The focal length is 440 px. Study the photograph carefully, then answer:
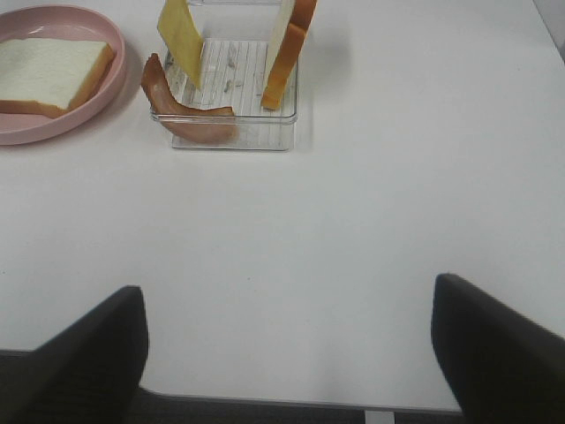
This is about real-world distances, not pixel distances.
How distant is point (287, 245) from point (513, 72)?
1.074 feet

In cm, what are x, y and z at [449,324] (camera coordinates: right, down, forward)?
(4.1, 3.2, 10.9)

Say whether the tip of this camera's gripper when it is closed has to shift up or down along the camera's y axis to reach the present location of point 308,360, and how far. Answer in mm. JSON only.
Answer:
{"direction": "down", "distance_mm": 87}

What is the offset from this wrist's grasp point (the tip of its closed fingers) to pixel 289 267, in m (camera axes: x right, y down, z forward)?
(0.005, 0.027, 0.240)

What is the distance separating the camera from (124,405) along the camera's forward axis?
0.339 feet

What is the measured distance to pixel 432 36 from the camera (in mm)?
528

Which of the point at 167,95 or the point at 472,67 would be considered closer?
the point at 167,95

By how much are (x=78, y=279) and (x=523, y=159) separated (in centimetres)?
40.9

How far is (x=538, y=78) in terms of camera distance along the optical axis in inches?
19.07

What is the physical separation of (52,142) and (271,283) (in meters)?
0.266

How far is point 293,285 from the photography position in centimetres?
35.1

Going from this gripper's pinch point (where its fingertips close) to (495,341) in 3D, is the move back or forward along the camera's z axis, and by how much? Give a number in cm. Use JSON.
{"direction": "back", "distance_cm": 3.1}

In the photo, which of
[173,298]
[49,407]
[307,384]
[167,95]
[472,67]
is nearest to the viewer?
[49,407]

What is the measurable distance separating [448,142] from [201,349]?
0.297 meters

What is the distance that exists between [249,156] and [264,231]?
0.280 feet

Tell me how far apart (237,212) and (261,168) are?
54 millimetres

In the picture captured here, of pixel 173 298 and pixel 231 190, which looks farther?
pixel 231 190

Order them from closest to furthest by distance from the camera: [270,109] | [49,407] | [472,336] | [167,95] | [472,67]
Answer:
[49,407] → [472,336] → [167,95] → [270,109] → [472,67]

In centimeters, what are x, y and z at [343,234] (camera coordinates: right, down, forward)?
(5.2, 3.3, 37.6)

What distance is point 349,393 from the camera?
30.6cm

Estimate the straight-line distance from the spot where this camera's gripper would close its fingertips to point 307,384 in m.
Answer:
0.215

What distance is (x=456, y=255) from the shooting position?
1.193ft

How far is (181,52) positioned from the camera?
45.8 cm

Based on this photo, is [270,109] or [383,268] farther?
[270,109]

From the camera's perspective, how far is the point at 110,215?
1.283 ft

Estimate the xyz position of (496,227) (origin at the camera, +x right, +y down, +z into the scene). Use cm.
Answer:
(18.2, 2.7, 37.9)

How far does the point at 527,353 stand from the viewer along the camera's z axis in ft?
0.260
